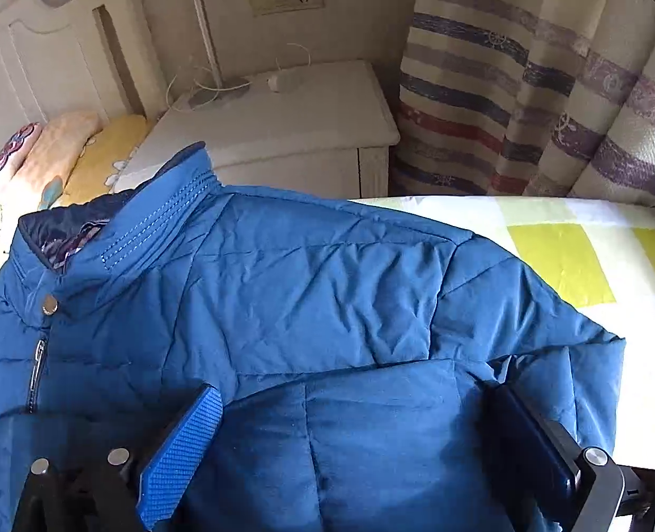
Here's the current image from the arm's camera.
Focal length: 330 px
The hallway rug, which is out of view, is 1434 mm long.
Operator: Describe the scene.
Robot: A blue jacket is laid out on a bed, with dark gripper parts reaching over it from the bottom of the view. Behind it are pillows, a pale cabinet with a white cable on top, and a striped curtain.
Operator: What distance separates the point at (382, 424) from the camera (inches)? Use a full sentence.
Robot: Relative to the camera, the point at (382, 424) sits at a depth of 3.5 inches.
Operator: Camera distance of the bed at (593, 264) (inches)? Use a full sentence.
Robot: The bed at (593, 264) appears at a camera distance of 5.6 inches.
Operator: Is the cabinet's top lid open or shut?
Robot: The top of the cabinet is shut flat.
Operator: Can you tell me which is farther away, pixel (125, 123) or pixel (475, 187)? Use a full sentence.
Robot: Of pixel (125, 123) and pixel (475, 187), the one sitting further away is pixel (125, 123).
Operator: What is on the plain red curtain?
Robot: The curtain isn't plain red; it's striped in several colours.
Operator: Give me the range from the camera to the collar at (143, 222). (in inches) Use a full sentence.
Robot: The camera sees the collar at (143, 222) at a depth of 5.5 inches.
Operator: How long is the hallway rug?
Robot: The hallway rug is 1434 mm long.
